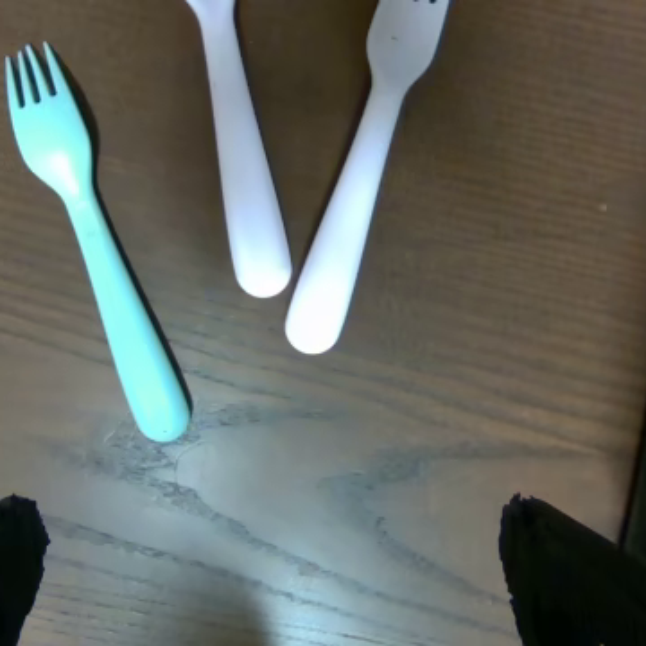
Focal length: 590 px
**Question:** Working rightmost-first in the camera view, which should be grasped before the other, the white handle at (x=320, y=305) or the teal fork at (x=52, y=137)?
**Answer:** the white handle

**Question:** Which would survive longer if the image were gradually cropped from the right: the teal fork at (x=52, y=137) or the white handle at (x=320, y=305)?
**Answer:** the teal fork

